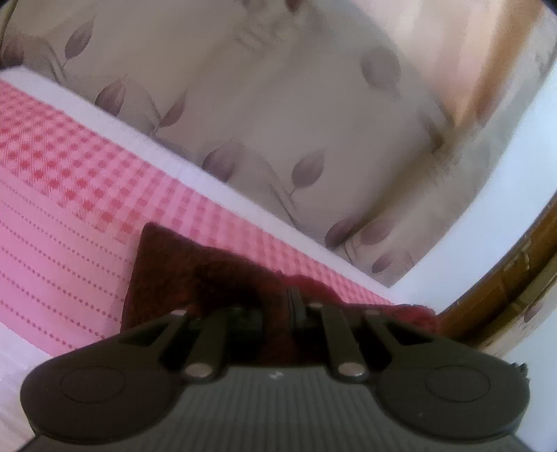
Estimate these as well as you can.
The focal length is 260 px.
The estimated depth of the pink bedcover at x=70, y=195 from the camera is 8.2 in.
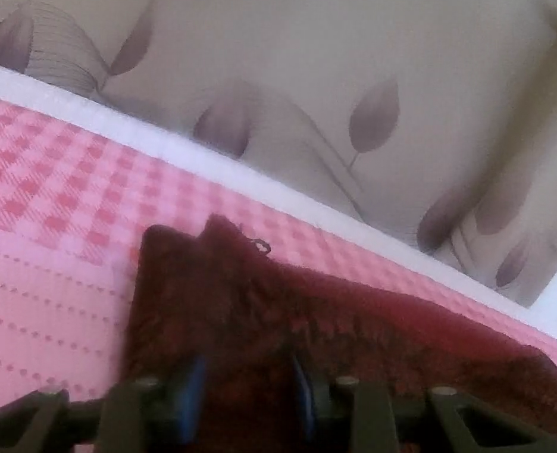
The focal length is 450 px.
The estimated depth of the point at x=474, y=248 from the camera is 20.5 in.
